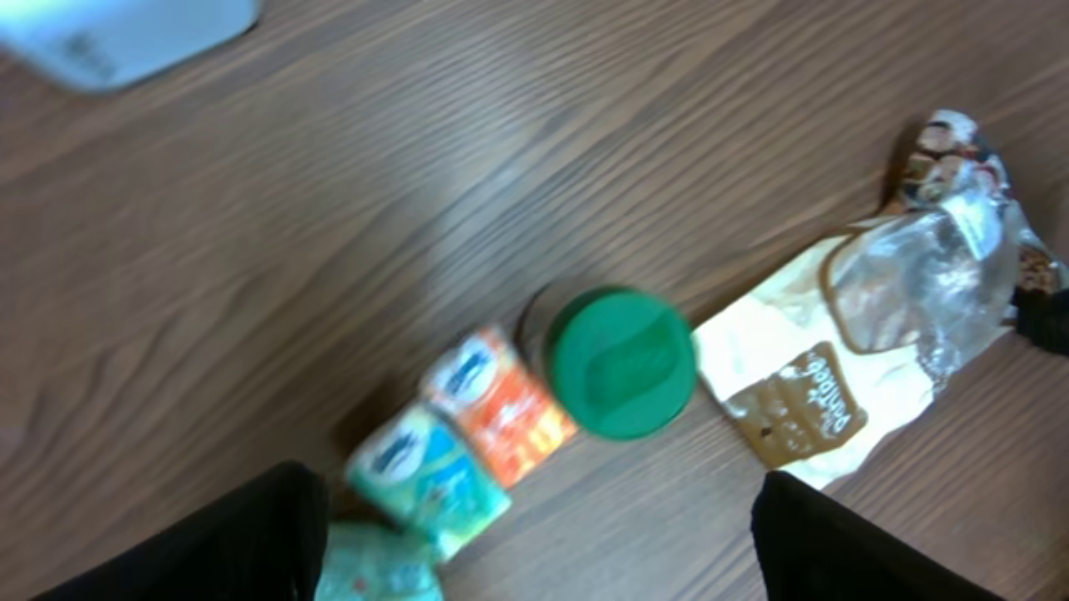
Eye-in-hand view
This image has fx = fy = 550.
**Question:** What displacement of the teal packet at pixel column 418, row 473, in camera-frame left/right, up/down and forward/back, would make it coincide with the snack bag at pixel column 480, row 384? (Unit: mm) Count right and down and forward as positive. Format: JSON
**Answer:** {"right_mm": 31, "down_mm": -45, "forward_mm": 1}

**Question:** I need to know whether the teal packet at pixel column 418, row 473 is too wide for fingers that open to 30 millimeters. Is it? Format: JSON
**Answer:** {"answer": true}

